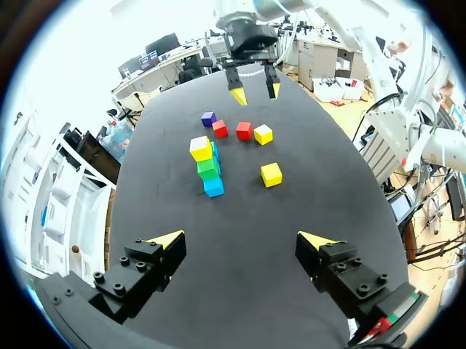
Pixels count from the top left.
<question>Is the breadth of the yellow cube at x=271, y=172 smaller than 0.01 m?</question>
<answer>no</answer>
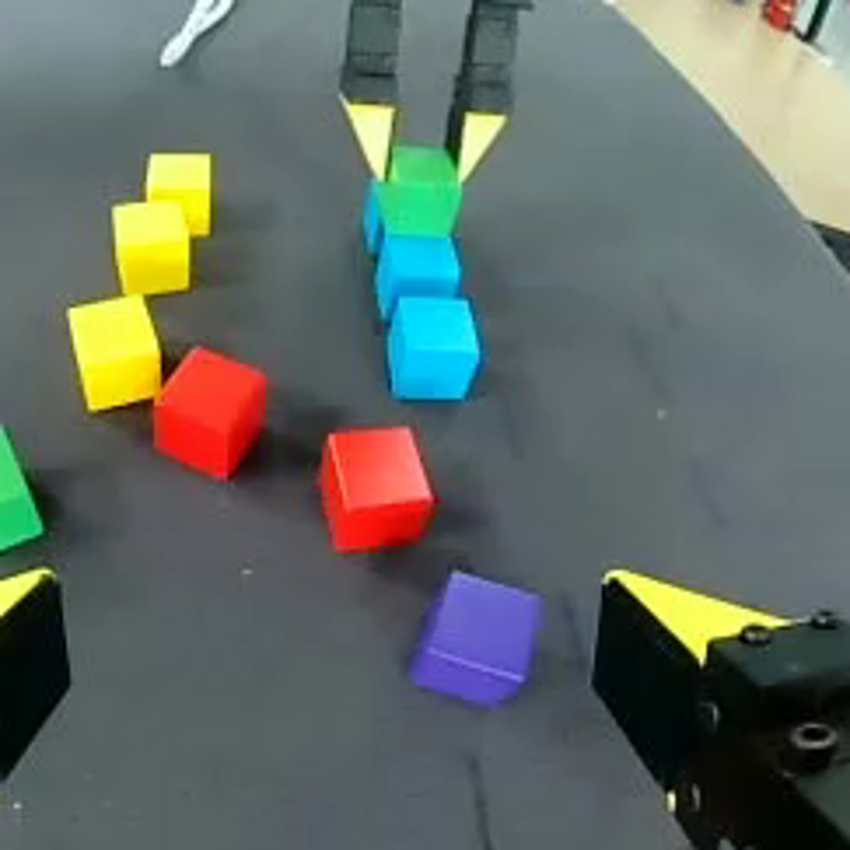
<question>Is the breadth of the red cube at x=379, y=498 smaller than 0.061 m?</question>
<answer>yes</answer>
